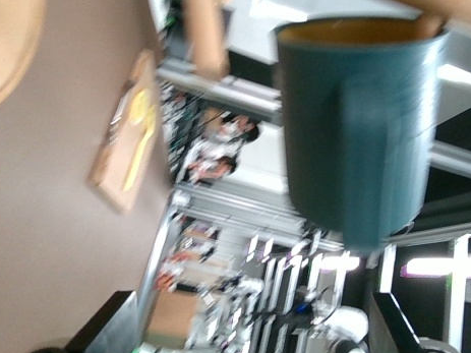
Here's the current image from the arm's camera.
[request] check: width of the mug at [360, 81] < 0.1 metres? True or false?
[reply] true
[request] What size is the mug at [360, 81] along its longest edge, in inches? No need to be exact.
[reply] It's 4 inches long.
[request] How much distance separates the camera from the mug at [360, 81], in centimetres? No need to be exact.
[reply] Estimated at 16 centimetres.
